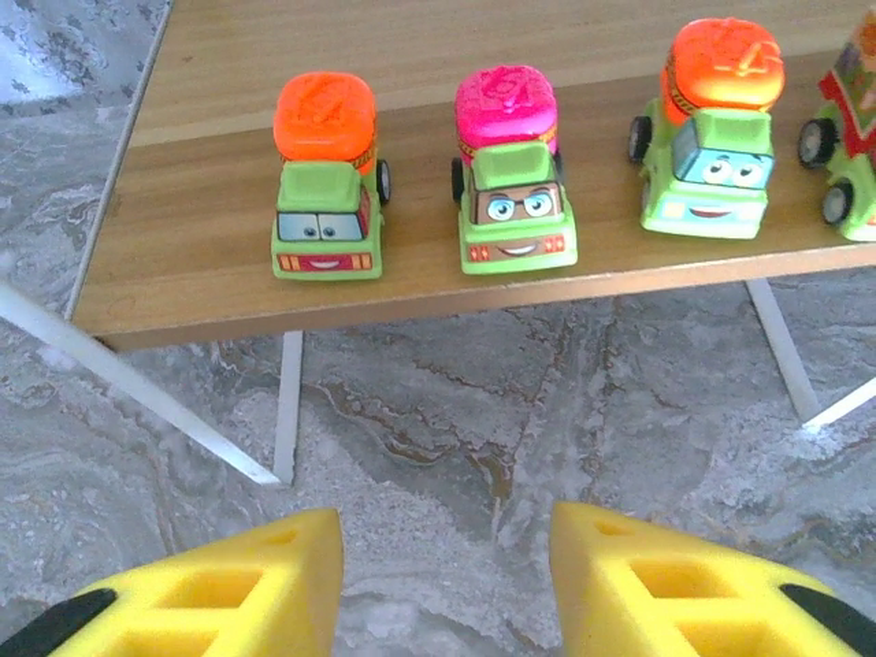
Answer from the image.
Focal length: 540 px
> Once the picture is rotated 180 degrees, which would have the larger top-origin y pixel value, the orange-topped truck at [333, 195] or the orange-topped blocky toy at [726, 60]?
the orange-topped blocky toy
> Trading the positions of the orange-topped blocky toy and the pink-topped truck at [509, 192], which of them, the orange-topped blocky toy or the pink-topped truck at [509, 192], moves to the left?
the orange-topped blocky toy
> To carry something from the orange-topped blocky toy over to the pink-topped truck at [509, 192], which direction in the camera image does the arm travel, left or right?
left
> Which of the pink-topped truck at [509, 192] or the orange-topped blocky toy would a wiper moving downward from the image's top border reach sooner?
the orange-topped blocky toy
